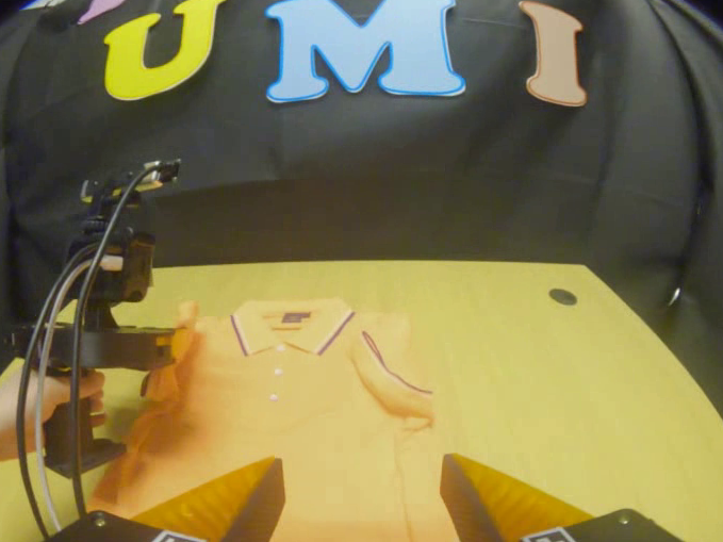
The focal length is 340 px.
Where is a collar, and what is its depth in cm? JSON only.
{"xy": [258, 338], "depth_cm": 42.2}
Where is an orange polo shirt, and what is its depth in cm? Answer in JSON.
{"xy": [291, 386], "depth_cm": 35.8}
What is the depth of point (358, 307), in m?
0.50
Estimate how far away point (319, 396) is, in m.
0.35
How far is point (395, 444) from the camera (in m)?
0.29
